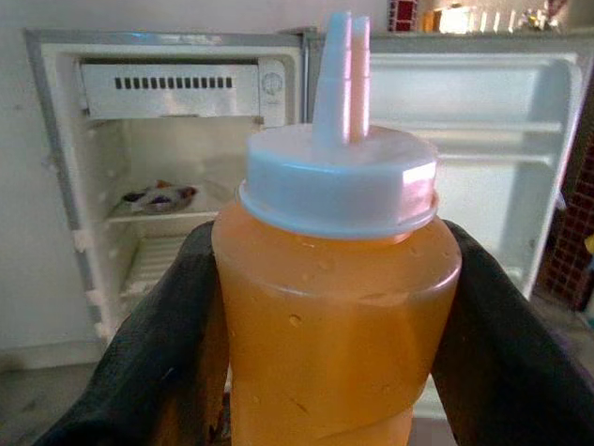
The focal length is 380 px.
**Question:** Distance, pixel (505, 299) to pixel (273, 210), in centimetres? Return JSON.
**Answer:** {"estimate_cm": 4.2}

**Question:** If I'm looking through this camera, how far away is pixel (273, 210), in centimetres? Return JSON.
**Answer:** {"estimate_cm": 6.4}

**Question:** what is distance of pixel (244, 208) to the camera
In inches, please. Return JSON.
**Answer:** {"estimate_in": 2.9}

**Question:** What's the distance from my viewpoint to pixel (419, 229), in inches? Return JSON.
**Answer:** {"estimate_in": 2.8}

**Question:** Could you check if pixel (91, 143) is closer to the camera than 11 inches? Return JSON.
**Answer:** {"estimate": false}

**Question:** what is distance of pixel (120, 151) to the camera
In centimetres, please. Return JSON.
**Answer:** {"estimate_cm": 83.6}

